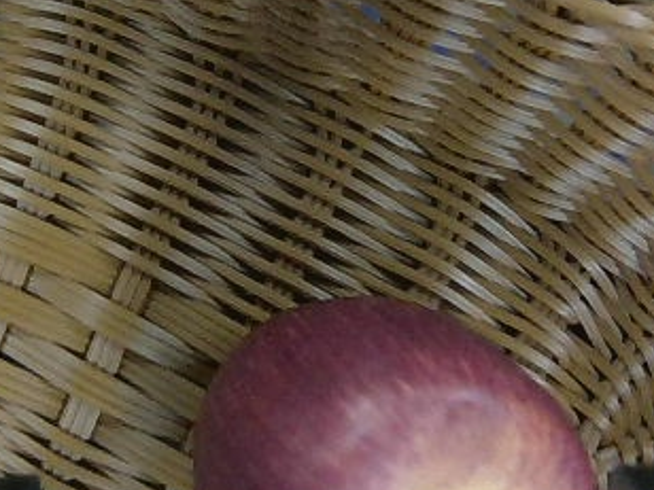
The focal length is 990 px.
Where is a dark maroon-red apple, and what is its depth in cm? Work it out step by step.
Position in the image: (398, 488)
Opposite edges: (196, 475), (593, 475)
Span in the image = 593 - 196 = 397 px
Physical span ~ 7.9 cm
Distance from the camera = focal length * physical span / span in the image = 990 * 7.9 / 397 = 19.7 cm
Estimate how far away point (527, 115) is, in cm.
22.7
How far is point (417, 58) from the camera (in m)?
0.228
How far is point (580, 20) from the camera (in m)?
0.202
